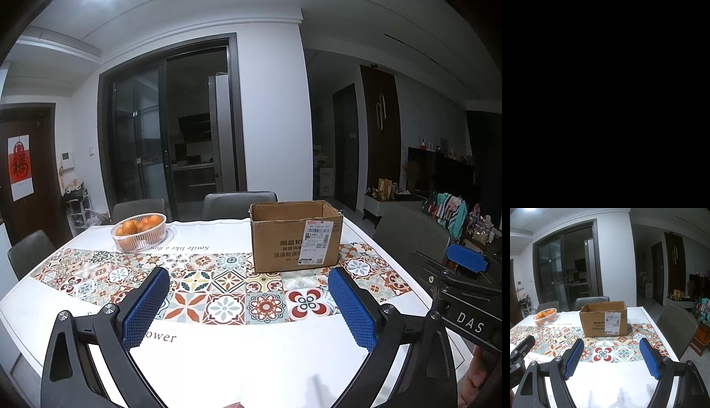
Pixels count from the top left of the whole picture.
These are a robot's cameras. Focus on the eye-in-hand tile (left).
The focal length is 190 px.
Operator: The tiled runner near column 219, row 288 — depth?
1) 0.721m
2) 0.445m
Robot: 2
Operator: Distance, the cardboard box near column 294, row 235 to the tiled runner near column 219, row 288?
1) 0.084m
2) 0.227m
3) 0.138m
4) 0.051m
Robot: 2
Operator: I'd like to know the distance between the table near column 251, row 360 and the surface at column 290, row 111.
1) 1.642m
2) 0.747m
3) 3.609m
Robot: 1
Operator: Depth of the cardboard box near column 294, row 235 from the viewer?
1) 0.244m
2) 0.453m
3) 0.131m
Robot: 2
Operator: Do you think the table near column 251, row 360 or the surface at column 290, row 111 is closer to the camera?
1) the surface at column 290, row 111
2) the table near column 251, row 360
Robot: 2
